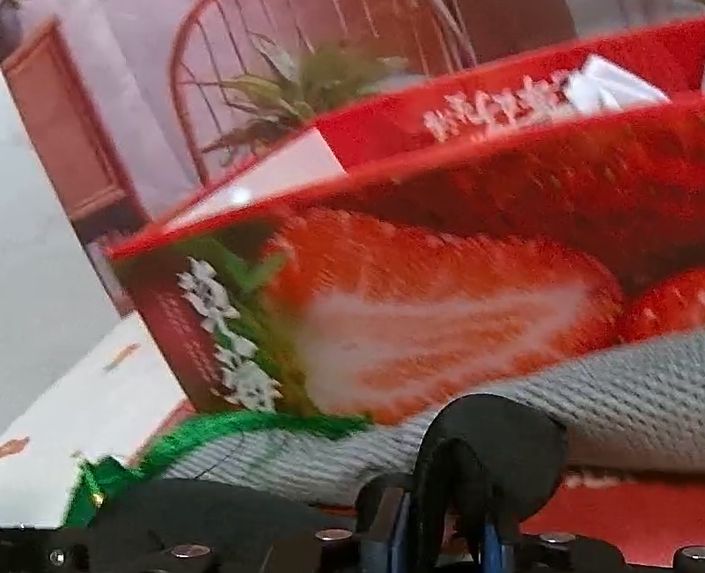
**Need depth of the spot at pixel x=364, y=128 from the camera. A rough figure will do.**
475 millimetres

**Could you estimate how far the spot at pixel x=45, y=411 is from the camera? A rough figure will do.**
562 millimetres

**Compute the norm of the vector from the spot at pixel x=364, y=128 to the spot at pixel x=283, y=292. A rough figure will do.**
231 millimetres

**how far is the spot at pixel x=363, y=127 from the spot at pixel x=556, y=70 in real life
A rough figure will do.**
149 millimetres

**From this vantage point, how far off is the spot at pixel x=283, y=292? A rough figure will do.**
280 millimetres

